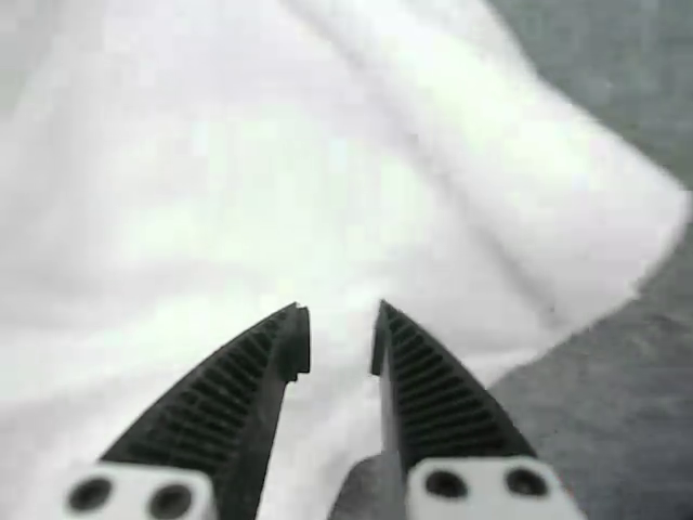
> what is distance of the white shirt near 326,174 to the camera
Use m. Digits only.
0.168
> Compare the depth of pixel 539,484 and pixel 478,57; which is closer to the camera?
pixel 539,484
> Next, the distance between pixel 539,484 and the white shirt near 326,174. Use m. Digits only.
0.117
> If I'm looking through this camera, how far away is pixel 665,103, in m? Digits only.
0.159
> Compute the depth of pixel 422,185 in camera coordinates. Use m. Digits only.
0.169
